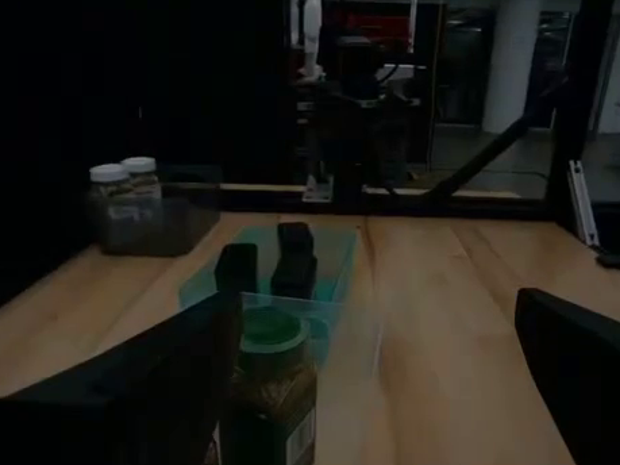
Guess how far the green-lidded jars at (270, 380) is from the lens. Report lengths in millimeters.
215
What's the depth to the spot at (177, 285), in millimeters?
519
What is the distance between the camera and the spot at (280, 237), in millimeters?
447
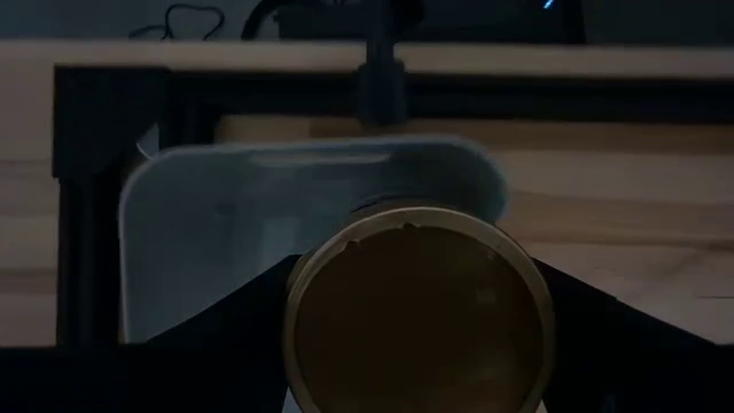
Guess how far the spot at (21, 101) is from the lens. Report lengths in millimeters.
218
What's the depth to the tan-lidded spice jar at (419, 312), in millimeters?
82
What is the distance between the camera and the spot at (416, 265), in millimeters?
82
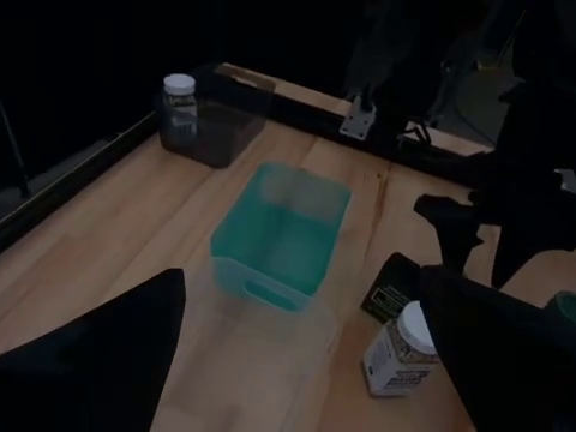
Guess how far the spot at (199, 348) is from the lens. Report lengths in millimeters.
392
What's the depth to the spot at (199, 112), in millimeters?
726
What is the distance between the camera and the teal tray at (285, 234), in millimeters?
536
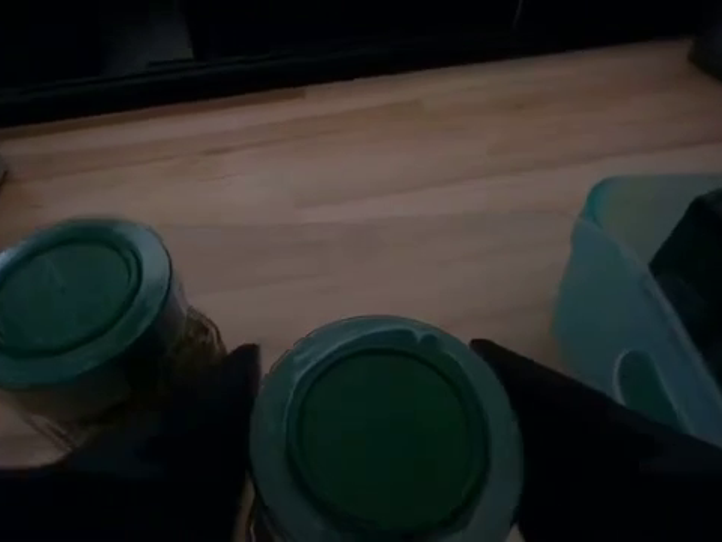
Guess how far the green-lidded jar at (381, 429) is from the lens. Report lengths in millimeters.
78
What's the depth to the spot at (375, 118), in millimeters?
343
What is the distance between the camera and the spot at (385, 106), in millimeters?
353
